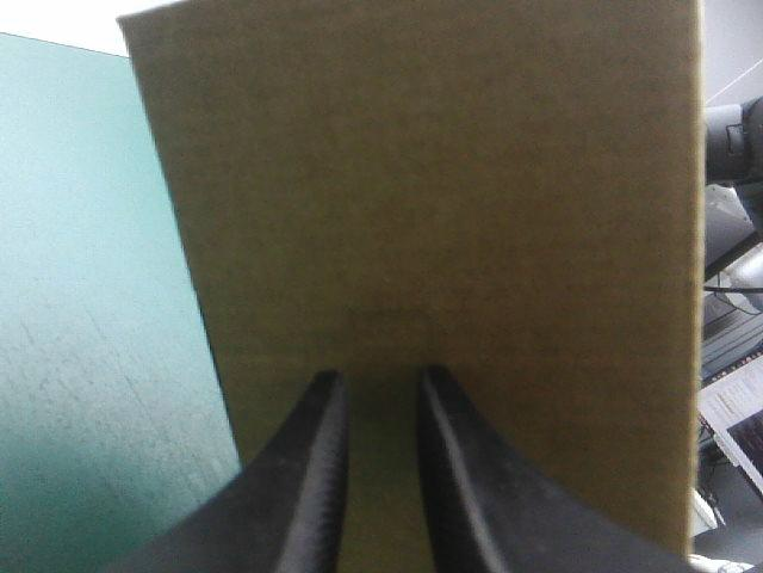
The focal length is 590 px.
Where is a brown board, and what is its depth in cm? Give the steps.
Position in the image: (419, 180)
Endpoints: (196, 286), (700, 286)
Apparent span = 700 - 196 = 504 px
Real span ≈ 10.1 cm
Depth = focal length · real span / apparent span = 590 · 10.1 / 504 = 11.8 cm
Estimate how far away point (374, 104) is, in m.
0.110
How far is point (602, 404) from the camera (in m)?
0.115
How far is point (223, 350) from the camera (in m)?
0.134
